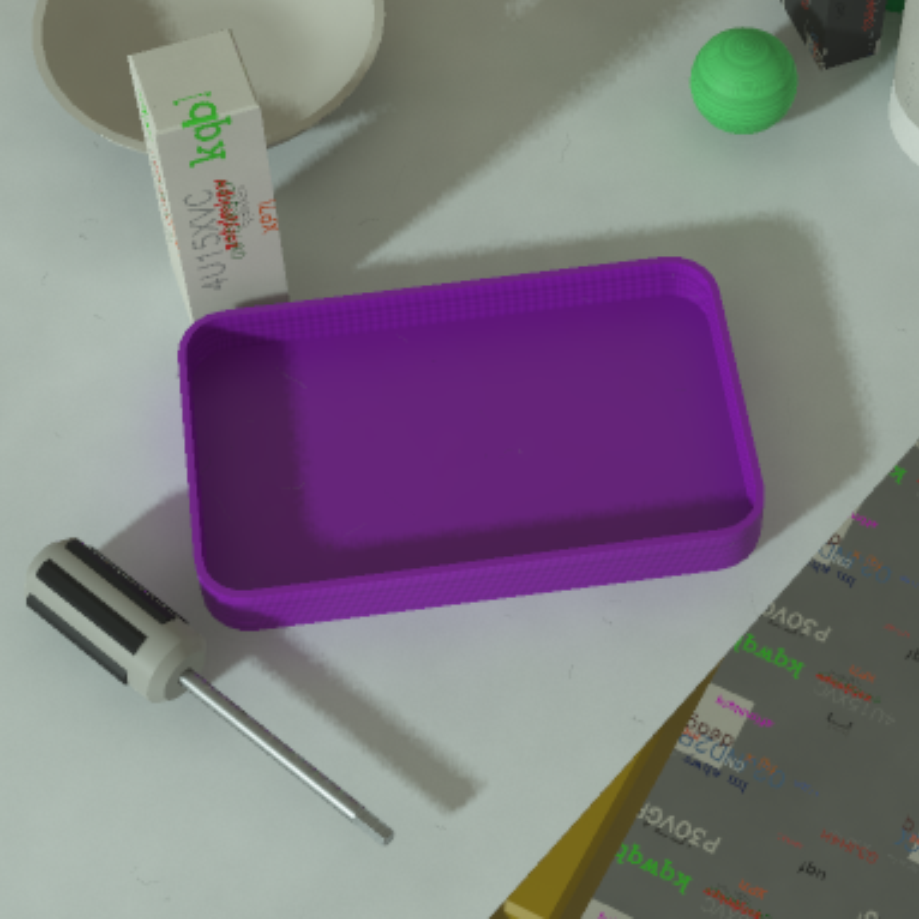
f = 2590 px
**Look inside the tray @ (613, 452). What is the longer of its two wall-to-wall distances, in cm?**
14.5

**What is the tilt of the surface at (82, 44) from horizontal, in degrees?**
42

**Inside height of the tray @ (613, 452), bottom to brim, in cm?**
1.6

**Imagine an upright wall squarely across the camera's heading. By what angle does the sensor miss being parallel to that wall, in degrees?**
58

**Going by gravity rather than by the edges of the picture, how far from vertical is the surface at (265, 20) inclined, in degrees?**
90

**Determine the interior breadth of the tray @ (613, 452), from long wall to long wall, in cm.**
8.6

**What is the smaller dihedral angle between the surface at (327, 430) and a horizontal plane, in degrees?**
0

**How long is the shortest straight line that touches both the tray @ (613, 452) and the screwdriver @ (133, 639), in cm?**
0.9

